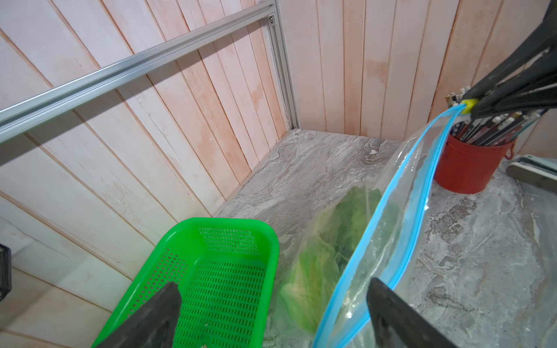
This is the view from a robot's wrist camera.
For alignment with the green basket @ [217, 256], the direction of travel is left.
